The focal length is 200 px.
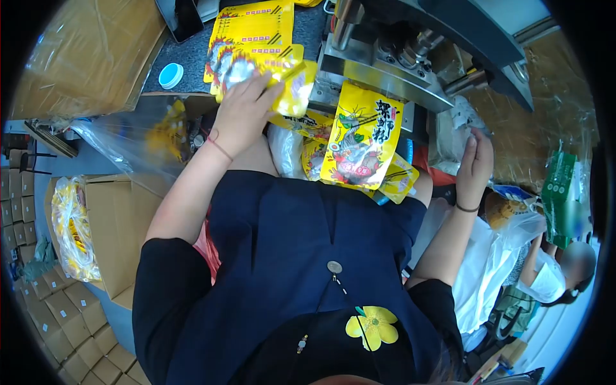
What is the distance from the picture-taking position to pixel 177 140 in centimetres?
69.8

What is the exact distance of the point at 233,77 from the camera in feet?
1.06

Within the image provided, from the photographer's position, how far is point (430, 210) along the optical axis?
0.96 m

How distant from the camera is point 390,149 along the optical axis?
1.024 ft

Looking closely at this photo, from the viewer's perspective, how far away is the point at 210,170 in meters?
0.28

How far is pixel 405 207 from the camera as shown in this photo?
49.9 centimetres

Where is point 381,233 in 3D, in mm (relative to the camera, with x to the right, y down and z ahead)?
(170, 88, 399)

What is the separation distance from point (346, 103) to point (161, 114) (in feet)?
2.45

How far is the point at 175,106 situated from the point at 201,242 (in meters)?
0.57

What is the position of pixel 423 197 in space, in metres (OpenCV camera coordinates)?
(0.383, 0.014, 0.546)

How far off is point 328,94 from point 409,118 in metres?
0.17

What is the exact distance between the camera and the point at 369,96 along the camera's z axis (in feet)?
0.96

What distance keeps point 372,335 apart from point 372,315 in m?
0.03

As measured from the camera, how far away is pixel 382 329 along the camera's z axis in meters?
0.20

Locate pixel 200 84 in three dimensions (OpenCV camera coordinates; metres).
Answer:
(-0.210, -0.224, 0.325)

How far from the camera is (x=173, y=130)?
2.179 feet

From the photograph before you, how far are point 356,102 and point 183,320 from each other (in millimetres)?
384
